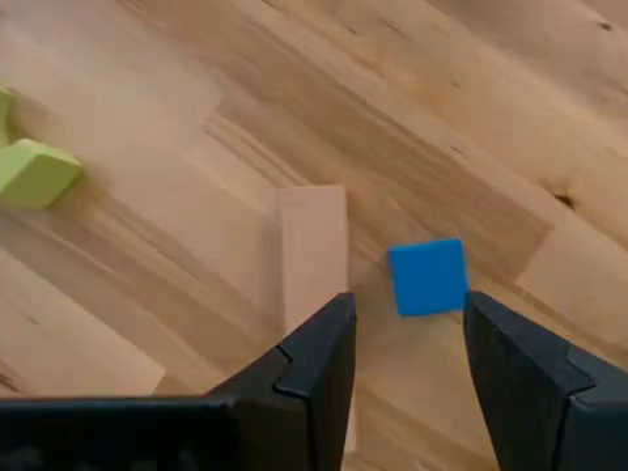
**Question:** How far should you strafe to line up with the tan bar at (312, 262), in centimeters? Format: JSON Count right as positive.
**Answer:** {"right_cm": -4}

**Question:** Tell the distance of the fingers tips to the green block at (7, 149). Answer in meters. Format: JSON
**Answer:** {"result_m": 0.19}

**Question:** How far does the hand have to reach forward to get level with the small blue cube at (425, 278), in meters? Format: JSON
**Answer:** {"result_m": 0.07}

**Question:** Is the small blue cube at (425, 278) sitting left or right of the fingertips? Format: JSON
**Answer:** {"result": "right"}

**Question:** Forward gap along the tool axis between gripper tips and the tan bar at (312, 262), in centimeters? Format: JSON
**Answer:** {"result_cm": 10}

